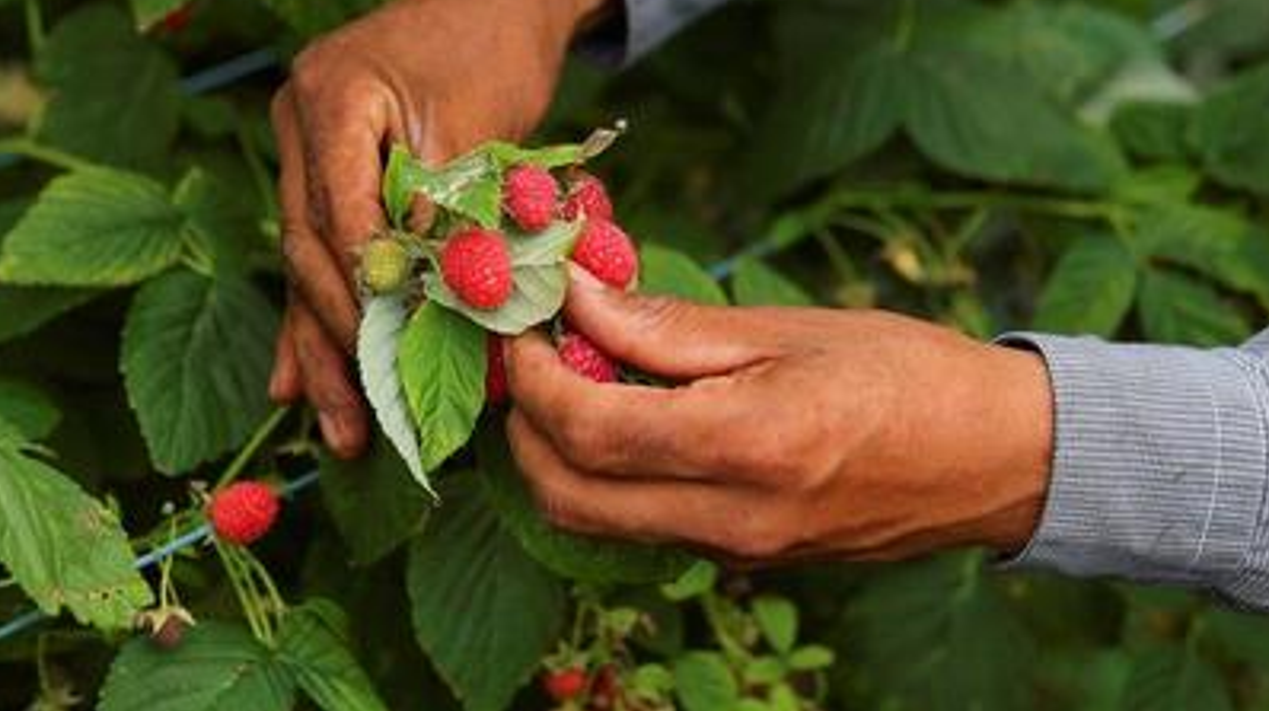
**Question:** How far does the camera sit from the spot at pixel (884, 263)?
Options: 3.09 m | 1.68 m
**Answer:** 1.68 m

**Question:** what depth is the spot at pixel (186, 326) at
Options: 2.67 m | 1.42 m | 9.37 m | 5.00 m
**Answer:** 1.42 m

**Question:** What's the distance to the shirt cuff near (1152, 463) from the camera position?
Options: 5.75 m | 12.07 m | 1.31 m | 2.74 m
**Answer:** 1.31 m

**Question:** Tell me the distance from the viewpoint to the spot at pixel (958, 173).
Options: 3.21 m | 6.14 m | 1.68 m
**Answer:** 1.68 m

**Question:** What's the z-distance of the spot at pixel (1082, 151) from the camera?
Options: 1.65 m | 3.13 m | 0.86 m
**Answer:** 1.65 m

**Question:** Between the shirt cuff near (1152, 463) and the spot at pixel (884, 263), what's the distance?
Options: 0.39 m | 0.19 m | 0.27 m | 0.13 m
**Answer:** 0.39 m

